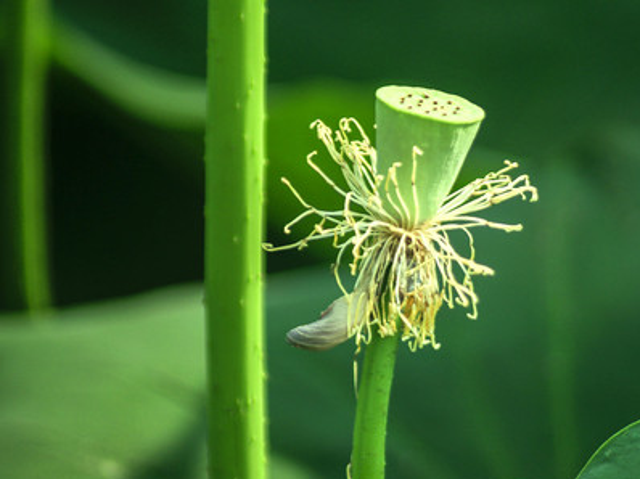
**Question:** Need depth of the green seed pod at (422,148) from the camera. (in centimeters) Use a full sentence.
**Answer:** The green seed pod at (422,148) lies at roughly 42.1 cm from the camera.

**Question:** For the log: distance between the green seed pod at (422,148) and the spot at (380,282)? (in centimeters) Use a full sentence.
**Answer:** Taking depth into account, the green seed pod at (422,148) and the spot at (380,282) are 4.3 cm apart.

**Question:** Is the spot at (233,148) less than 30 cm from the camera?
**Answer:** No.

